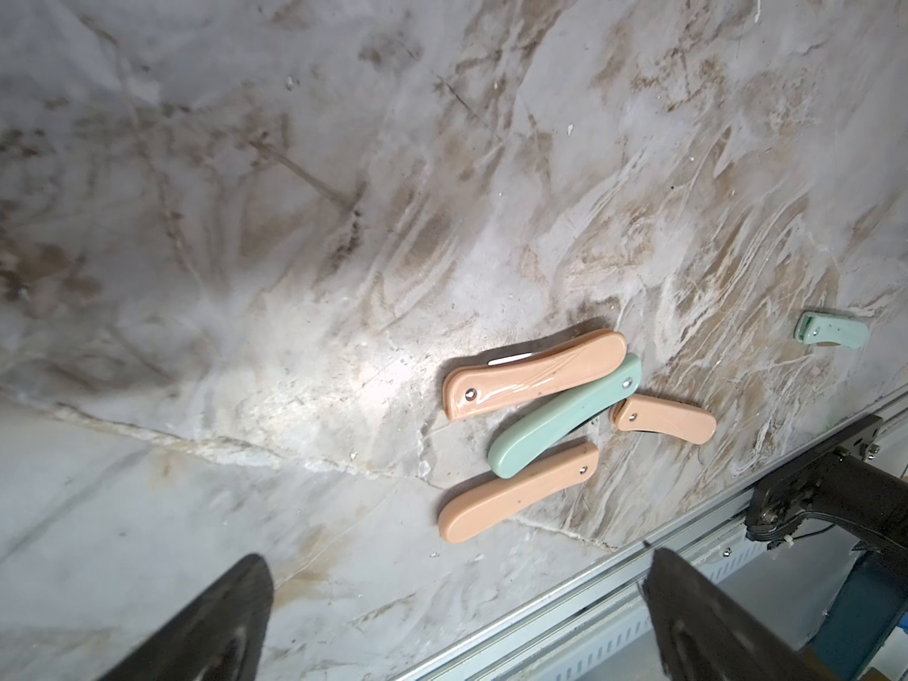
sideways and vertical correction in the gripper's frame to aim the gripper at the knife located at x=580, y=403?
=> right 2.5 in / down 0.9 in
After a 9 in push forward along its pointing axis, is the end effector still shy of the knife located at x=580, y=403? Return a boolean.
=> false
